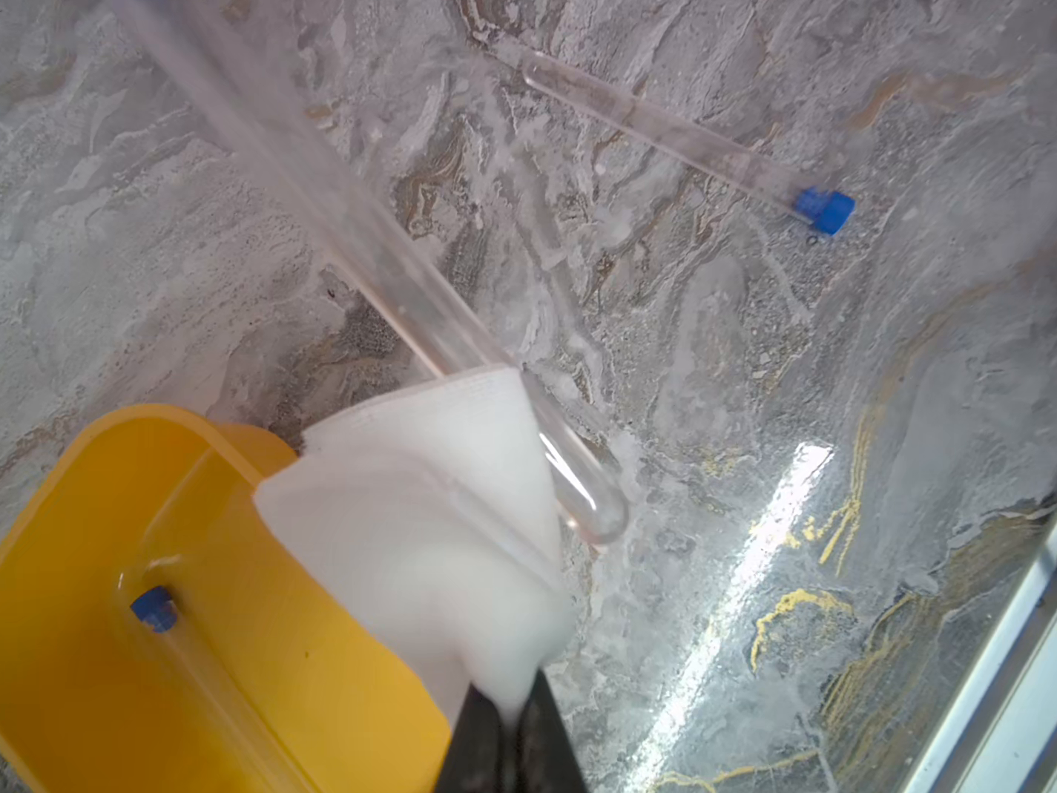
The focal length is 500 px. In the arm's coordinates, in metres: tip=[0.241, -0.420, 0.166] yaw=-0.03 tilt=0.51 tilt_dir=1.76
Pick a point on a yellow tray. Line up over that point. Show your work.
Yellow tray: pixel (102, 731)
Spot straight below the gripper: (548, 527)
Offset right in the picture ≈ -0.210 m
Offset up in the picture ≈ -0.086 m
Picture right, in the arm's axes = (cos(yaw), sin(yaw)) = (cos(-0.03), sin(-0.03)) = (1.000, -0.030)
Picture up, in the arm's axes = (-sin(yaw), cos(yaw)) = (0.030, 1.000)
Move = offset right × picture right + offset up × picture up = -0.210 × (1.000, -0.030) + (-0.086) × (0.030, 1.000) = (-0.213, -0.080) m
Target = tip + move = (0.241, -0.420) + (-0.213, -0.080) = (0.028, -0.500) m
Length of the move = √((-0.213)² + (-0.080)²) = 0.228 m
Already lined up (within 0.02 m)? 0.228 ≥ 0.02, so no
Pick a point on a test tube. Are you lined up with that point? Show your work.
Test tube: pixel (785, 187)
Spot straight below the gripper: (548, 527)
Offset right in the picture ≈ 0.109 m
Offset up in the picture ≈ 0.147 m
Picture right, in the arm's axes = (cos(yaw), sin(yaw)) = (cos(-0.03), sin(-0.03)) = (1.000, -0.030)
Picture up, in the arm's axes = (-sin(yaw), cos(yaw)) = (0.030, 1.000)
Move = offset right × picture right + offset up × picture up = 0.109 × (1.000, -0.030) + 0.147 × (0.030, 1.000) = (0.113, 0.144) m
Target = tip + move = (0.241, -0.420) + (0.113, 0.144) = (0.354, -0.276) m
Length of the move = √(0.113² + 0.144²) = 0.183 m
Lined up (within 0.02 m)? 0.183 ≥ 0.02, so no
